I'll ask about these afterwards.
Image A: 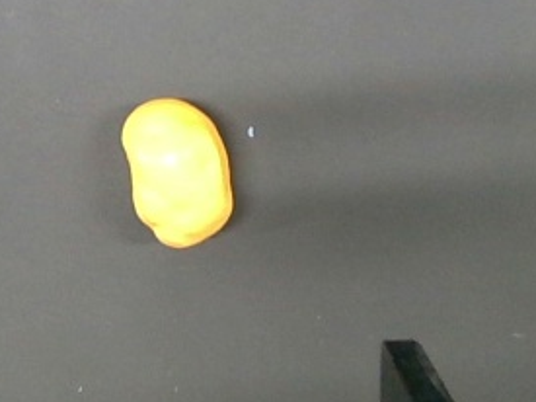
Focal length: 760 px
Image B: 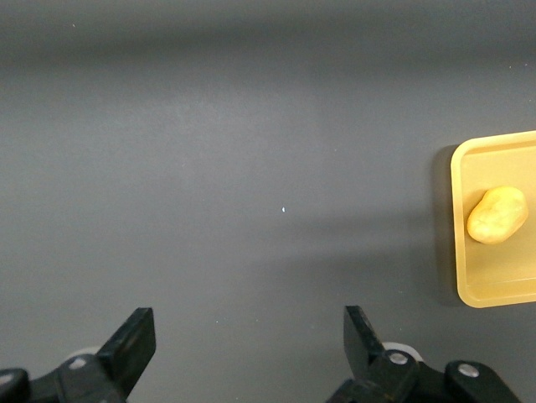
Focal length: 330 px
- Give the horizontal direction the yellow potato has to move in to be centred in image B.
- left
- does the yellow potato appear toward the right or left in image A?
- left
